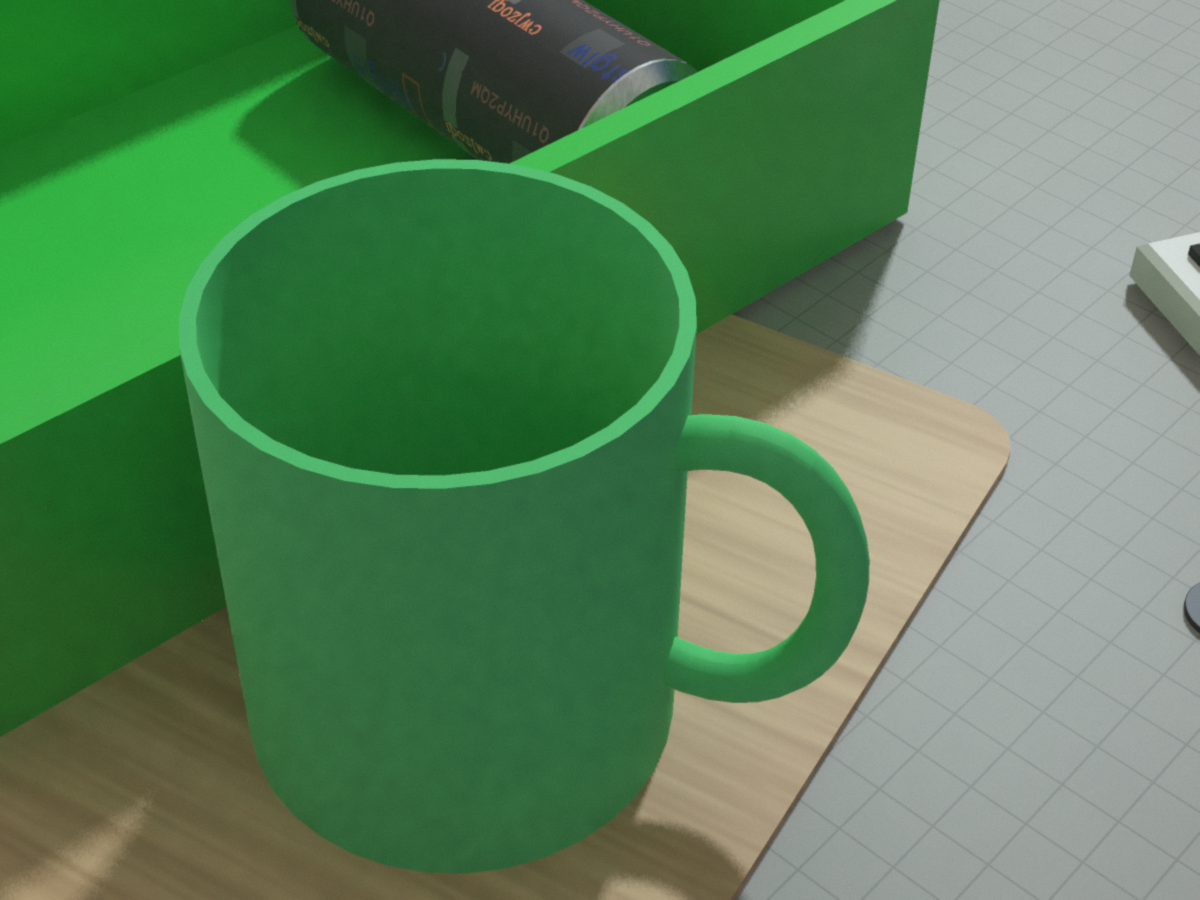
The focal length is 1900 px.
measured depth of the spot at pixel (686,48) - 571 mm
measured depth of the spot at pixel (413,326) - 395 mm
the spot at pixel (543,671) observed depth - 342 mm
